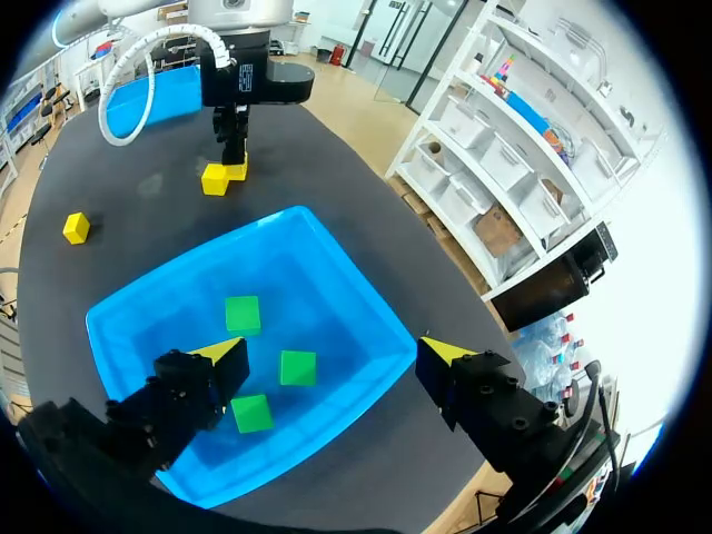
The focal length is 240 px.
(1) What's the depth to pixel [292, 160]? Reply in plain English.
Solution: The camera is 344 mm from pixel [292, 160].
(2) Guess how far pixel [486, 181] is from the lens. Reply in plain English.
Solution: 1016 mm from the camera.
(3) what is the distance from camera to pixel [325, 385] minus the distance to pixel [387, 377]
Reply in plain English.
Solution: Estimated 40 mm.
(4) camera distance: pixel [254, 76] less than pixel [229, 293]? True or false?
Solution: True.
(5) For this image, is pixel [273, 191] less than 700 mm away from the camera? True or false?
Solution: True.
